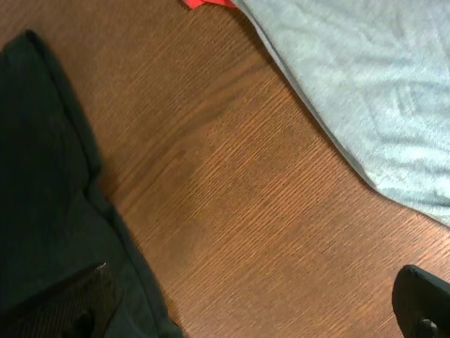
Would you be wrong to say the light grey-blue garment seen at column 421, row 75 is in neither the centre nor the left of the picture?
no
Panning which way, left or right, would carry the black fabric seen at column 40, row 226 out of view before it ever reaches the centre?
right
